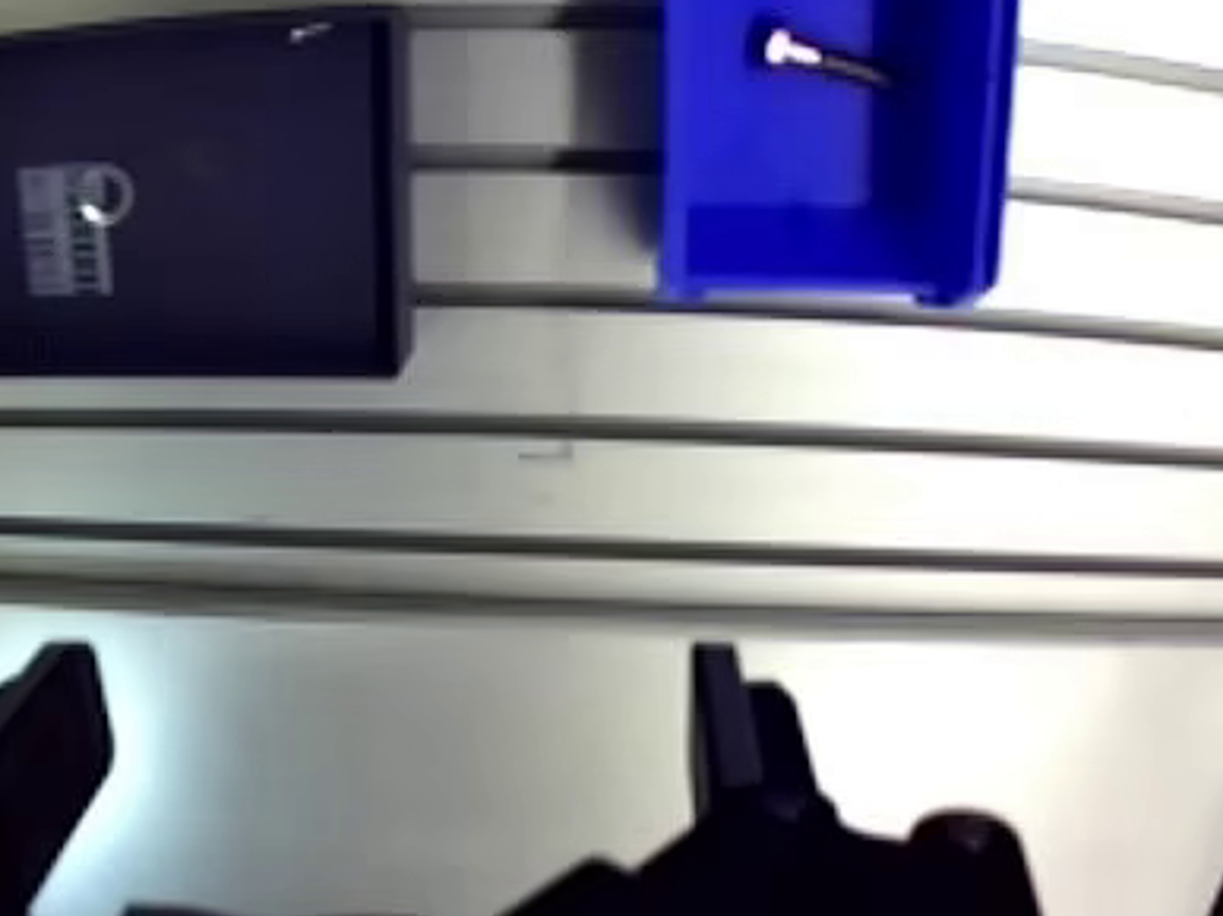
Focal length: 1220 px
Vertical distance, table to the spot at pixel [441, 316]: 0 inches
